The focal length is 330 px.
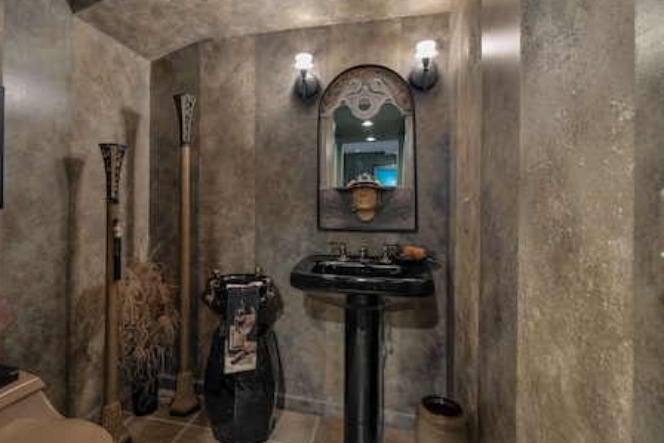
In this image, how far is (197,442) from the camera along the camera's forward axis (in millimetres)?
1876

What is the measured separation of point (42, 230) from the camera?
1.59 m

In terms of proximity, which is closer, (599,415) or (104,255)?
(599,415)

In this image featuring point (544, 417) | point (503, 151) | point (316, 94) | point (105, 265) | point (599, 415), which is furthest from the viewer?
point (316, 94)

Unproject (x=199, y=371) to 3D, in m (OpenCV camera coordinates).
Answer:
(-0.98, 1.07, 2.33)

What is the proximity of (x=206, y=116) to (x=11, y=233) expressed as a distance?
130cm

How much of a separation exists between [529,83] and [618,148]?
1.21 ft

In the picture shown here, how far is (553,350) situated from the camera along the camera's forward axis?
78 cm

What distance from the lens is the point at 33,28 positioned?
1488 millimetres

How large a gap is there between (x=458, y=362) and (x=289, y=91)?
6.14 ft

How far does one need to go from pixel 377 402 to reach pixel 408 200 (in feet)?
3.79

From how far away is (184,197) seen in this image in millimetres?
2052

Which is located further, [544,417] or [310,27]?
[310,27]

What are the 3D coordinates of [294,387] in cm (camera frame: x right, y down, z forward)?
(-27, 110, 222)

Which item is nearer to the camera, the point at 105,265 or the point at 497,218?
the point at 497,218

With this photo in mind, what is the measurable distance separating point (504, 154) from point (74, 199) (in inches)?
84.0

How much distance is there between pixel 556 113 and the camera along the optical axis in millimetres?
764

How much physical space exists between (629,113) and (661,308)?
0.29 metres

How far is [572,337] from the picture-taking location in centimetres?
72

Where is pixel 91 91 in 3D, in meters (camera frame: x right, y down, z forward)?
(-1.48, -0.80, 1.84)

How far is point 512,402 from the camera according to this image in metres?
0.99

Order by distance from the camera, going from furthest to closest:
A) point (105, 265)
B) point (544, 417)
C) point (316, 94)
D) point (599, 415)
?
point (316, 94) → point (105, 265) → point (544, 417) → point (599, 415)

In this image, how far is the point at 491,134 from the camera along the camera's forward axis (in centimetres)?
118
